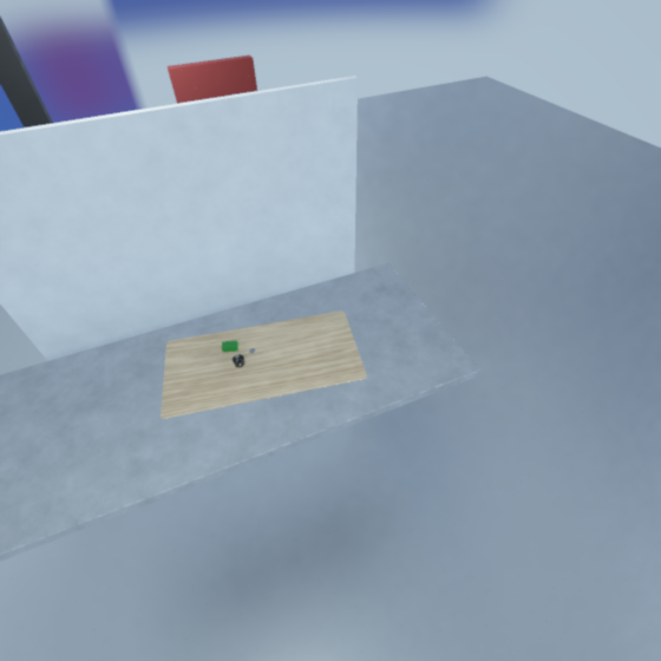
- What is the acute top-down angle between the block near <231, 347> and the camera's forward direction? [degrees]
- 86 degrees
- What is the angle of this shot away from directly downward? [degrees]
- 44 degrees
